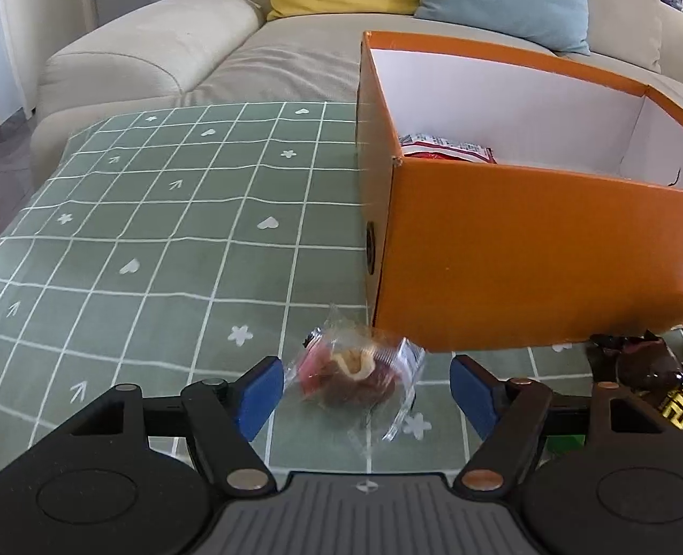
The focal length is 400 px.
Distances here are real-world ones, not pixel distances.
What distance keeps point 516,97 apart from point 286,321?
275mm

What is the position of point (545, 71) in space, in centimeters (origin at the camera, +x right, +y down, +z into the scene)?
(17.7, -18.1, 28.5)

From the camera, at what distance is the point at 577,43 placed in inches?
28.65

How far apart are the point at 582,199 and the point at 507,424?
10.4 centimetres

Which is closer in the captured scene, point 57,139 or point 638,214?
point 638,214

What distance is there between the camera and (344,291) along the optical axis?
243mm

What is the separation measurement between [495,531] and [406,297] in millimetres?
133

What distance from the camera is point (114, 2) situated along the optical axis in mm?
1777

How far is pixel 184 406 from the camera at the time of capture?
87 millimetres

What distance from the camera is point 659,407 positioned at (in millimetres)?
150

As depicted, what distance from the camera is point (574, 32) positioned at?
0.716 meters

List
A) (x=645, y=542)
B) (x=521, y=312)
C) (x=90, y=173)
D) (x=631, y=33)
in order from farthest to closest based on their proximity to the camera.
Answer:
1. (x=631, y=33)
2. (x=90, y=173)
3. (x=521, y=312)
4. (x=645, y=542)

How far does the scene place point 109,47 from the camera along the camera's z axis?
0.489m

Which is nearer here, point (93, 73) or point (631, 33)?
point (93, 73)

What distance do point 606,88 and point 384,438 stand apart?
0.360 m

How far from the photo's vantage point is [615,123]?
0.312m

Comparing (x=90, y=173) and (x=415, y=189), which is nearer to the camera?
(x=415, y=189)

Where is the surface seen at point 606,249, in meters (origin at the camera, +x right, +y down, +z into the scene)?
(0.121, -0.012, 0.154)

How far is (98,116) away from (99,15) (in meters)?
2.356

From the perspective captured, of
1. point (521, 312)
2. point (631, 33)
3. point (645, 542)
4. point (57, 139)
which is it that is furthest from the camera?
point (631, 33)

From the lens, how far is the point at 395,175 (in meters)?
0.132

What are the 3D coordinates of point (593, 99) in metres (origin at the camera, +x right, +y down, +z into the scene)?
(0.237, -0.169, 0.298)

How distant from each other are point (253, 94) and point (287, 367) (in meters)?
0.410
